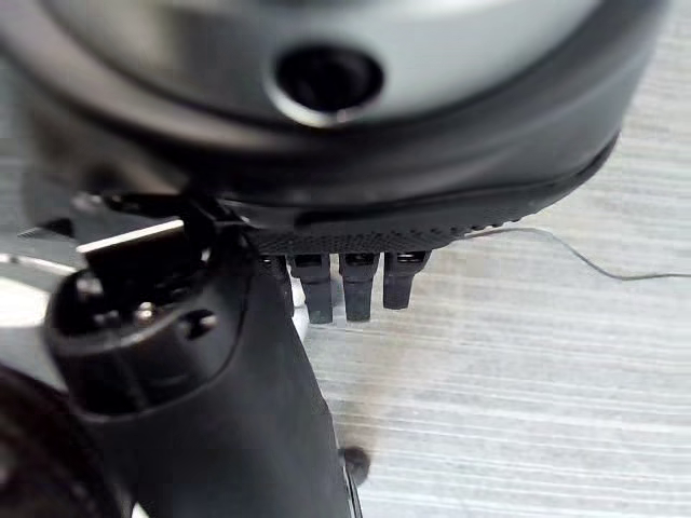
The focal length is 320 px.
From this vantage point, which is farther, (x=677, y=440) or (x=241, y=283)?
(x=677, y=440)

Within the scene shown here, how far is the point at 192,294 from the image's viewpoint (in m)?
0.054

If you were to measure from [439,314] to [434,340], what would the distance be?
4.5 centimetres

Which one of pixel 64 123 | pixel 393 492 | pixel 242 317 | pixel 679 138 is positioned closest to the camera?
pixel 64 123

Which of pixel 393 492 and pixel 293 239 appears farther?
pixel 393 492

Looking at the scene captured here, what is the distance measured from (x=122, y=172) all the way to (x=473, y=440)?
2.041 ft

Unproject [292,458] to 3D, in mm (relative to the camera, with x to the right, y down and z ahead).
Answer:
(-13, 45, 79)

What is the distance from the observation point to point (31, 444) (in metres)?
0.126

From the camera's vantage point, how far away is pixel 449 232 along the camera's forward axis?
8.6 cm

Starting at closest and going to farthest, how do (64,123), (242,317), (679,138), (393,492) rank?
(64,123) → (242,317) → (393,492) → (679,138)

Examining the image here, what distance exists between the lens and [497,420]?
0.544m

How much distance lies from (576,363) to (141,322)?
2.242ft

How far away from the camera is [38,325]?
0.123 m

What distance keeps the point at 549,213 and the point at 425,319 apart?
295 millimetres

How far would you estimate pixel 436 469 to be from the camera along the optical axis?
0.531 m

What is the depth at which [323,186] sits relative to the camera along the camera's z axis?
0.061 metres

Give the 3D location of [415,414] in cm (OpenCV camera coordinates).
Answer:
(11.6, 23.9, 54.0)

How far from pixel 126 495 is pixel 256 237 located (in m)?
0.120

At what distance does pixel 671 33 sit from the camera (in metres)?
0.626

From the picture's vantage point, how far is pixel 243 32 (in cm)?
3.7

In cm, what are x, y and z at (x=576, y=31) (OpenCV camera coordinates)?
(3.4, -3.6, 4.8)

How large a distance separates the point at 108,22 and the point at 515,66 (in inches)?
2.09

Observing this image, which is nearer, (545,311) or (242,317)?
(242,317)
